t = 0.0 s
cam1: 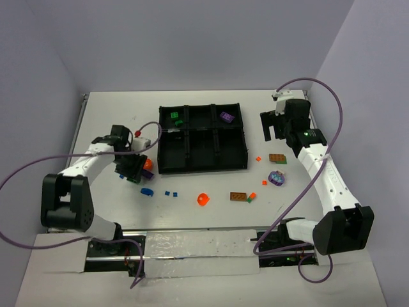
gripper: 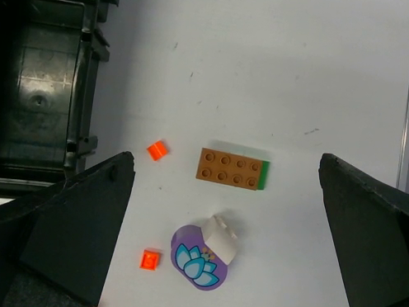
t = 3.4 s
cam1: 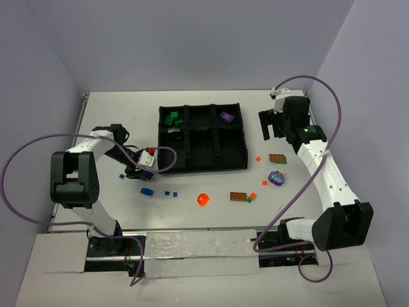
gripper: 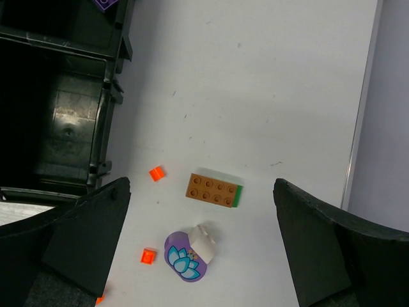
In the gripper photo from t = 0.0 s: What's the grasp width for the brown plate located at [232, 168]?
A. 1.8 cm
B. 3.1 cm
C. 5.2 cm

B

